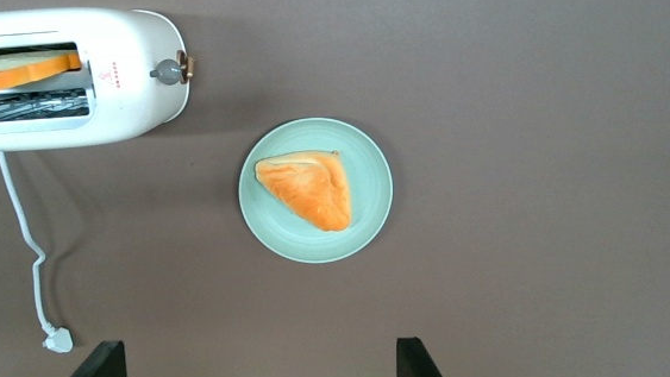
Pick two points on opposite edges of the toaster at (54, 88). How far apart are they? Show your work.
Actual size ≈ 12.7 cm
Edge pixels: (50, 10), (57, 147)
Size in pixels = √((57 - 50)² + (147 - 10)²) = 137 px
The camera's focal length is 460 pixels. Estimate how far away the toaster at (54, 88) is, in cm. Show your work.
Depth = focal length × actual size / size in pixels = 460 × 12.7 / 137 = 42.6 cm
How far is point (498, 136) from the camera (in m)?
0.589
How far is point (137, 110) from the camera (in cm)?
43.1
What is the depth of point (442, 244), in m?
0.634
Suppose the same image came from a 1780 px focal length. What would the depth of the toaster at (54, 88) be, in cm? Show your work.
Depth = focal length × actual size / size in pixels = 1780 × 12.7 / 137 = 165.0 cm
